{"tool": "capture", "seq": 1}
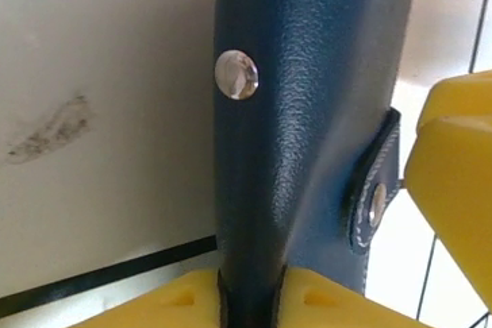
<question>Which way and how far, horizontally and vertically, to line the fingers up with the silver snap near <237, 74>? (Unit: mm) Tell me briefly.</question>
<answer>2 mm to the left and 44 mm up, roughly.</answer>
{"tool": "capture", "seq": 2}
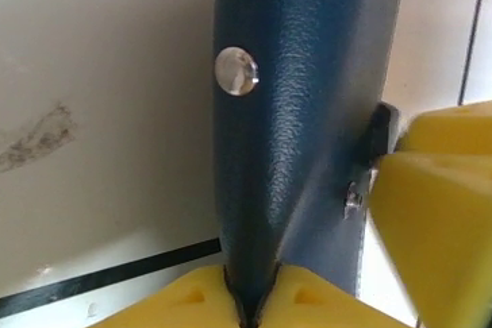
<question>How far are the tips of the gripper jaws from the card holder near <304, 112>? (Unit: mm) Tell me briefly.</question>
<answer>Something like 39 mm.</answer>
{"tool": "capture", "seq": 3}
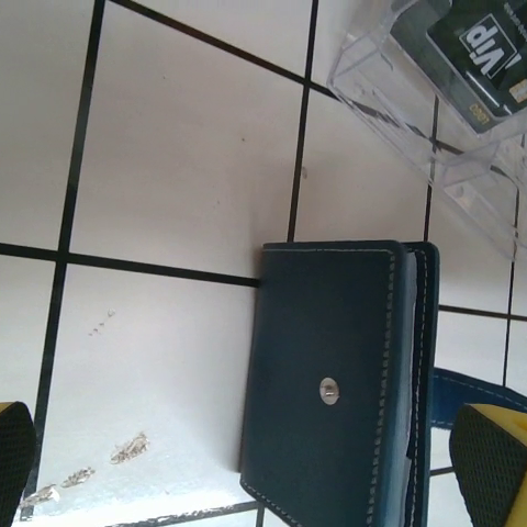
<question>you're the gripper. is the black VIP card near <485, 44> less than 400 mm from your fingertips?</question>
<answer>Yes</answer>
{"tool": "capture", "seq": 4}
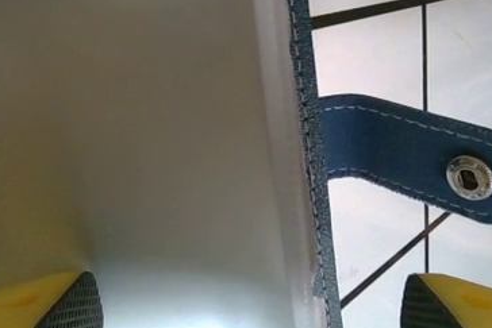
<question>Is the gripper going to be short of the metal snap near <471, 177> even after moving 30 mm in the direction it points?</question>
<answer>No</answer>
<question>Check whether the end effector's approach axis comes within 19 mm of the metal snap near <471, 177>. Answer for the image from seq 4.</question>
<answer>No</answer>
